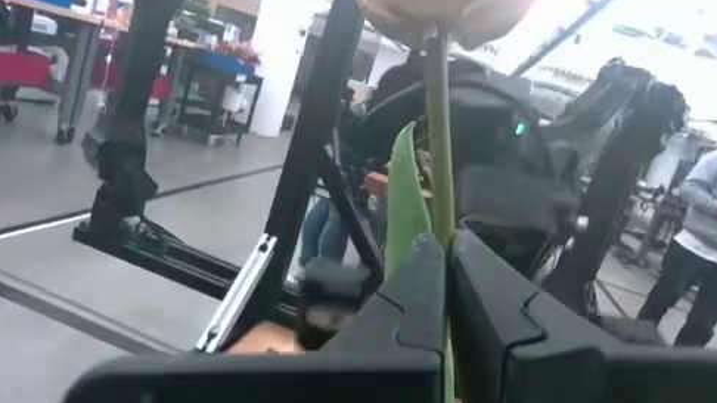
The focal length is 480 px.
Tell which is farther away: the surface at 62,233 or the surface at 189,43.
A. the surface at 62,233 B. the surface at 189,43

B

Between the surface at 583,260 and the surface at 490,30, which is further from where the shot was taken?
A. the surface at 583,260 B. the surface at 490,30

A

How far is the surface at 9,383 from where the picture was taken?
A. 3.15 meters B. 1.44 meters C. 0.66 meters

B

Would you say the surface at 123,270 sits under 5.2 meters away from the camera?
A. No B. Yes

B

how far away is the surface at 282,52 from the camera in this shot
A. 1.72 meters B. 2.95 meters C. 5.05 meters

C

